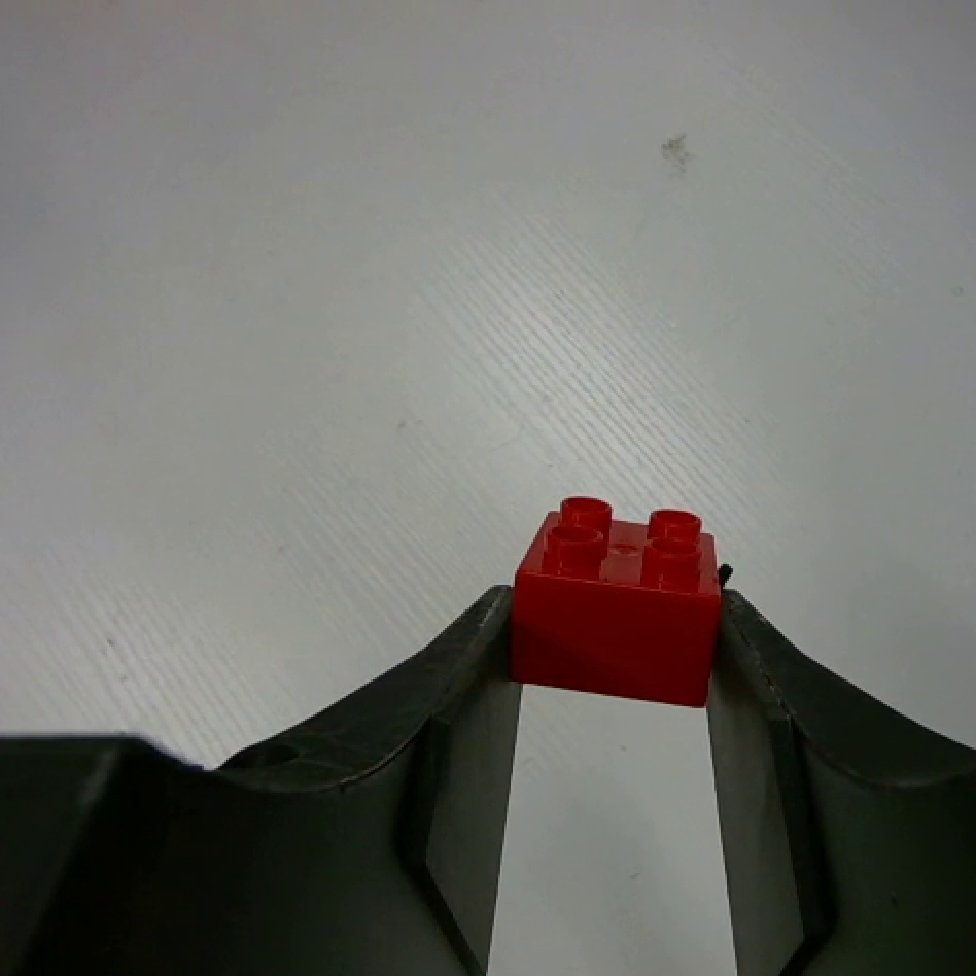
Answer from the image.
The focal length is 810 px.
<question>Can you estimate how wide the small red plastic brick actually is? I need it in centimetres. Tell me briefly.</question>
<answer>Best guess: 3.1 cm.</answer>
